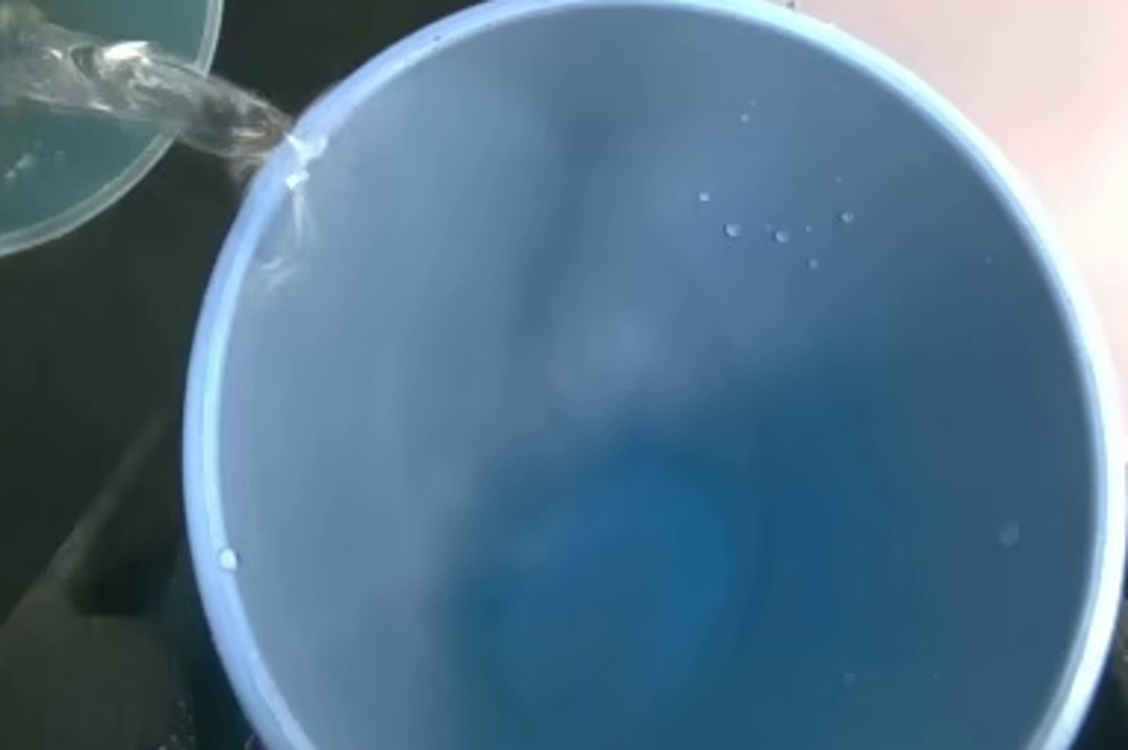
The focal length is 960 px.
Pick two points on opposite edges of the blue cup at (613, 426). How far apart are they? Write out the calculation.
True span ~ 7.2 cm
Edge pixels: (184, 426), (1114, 426)
Apparent span = 1114 - 184 = 930 px
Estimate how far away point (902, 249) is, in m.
0.092
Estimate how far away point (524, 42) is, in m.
0.083
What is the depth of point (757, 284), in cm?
10.8
